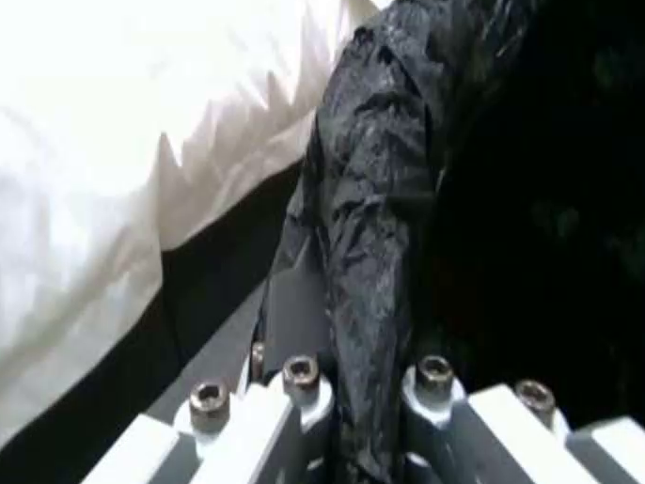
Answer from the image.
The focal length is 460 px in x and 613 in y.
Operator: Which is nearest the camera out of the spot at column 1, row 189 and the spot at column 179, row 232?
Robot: The spot at column 1, row 189
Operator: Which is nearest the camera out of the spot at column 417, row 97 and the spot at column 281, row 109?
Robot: The spot at column 417, row 97
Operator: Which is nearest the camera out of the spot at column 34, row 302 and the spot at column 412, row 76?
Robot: The spot at column 412, row 76
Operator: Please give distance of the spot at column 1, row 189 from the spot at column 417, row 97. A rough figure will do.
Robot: 29 cm
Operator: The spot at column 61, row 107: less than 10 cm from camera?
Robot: No
